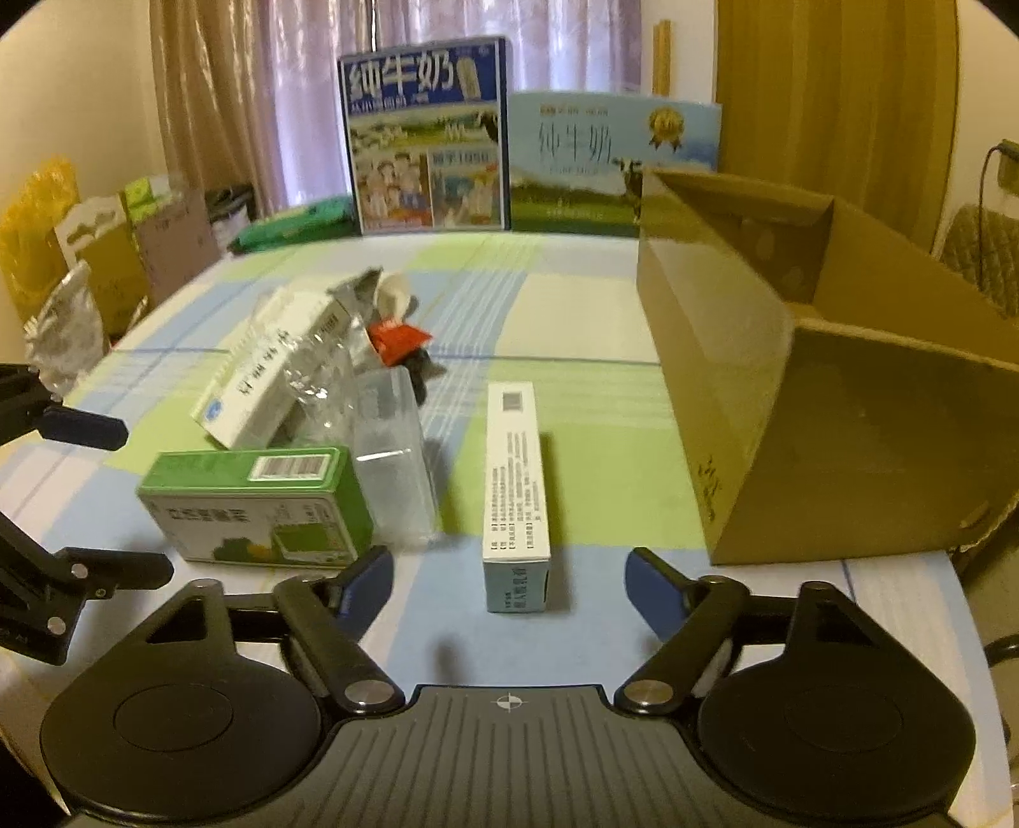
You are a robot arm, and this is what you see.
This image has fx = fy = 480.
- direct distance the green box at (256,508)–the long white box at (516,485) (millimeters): 118
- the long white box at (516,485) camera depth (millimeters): 209
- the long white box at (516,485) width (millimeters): 26
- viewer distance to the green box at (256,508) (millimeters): 191
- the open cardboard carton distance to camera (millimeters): 148
